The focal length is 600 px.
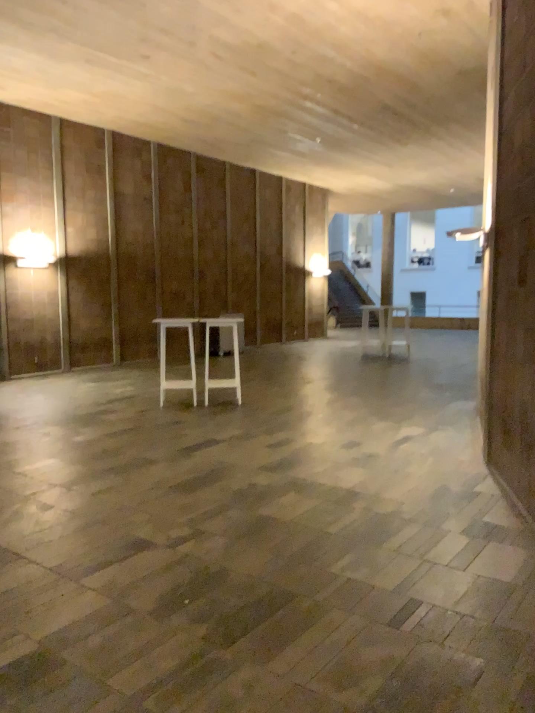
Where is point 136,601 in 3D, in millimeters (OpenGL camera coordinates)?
(-662, -1239, -2994)

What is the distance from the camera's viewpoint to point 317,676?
2.42 metres

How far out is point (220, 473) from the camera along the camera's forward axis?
16.4ft

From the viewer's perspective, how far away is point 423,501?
4.32 m

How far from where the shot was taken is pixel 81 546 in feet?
11.9

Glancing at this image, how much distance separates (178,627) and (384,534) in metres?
1.53

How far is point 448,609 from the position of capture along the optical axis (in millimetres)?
2912

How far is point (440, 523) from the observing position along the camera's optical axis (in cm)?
393

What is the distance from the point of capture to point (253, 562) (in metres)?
3.41

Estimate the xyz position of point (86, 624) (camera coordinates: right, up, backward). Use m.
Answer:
(-0.85, -1.26, -2.80)

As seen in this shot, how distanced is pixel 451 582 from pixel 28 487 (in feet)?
10.6

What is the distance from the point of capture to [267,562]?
11.2 ft

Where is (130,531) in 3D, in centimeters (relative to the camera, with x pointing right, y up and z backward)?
(-88, -114, -383)

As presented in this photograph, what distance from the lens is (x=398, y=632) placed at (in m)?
2.73
